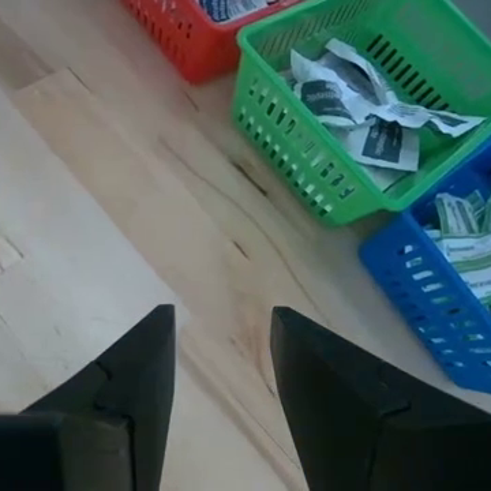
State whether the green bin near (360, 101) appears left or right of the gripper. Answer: right
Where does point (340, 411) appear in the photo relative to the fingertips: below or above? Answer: Point (340, 411) appears below the fingertips in the photo.
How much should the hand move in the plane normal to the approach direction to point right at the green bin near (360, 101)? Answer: Shift 9.1 centimeters right and 4.5 centimeters up.
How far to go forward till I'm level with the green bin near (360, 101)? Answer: Around 16.9 centimeters forward.
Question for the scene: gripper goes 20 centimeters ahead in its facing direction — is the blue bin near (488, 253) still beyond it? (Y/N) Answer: N
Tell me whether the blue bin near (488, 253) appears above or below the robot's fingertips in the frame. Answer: In the frame, the blue bin near (488, 253) is above the robot's fingertips.
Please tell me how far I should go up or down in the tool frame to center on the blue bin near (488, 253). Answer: Shift 3.5 centimeters down.
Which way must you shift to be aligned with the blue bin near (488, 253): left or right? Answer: Right, no doubt.
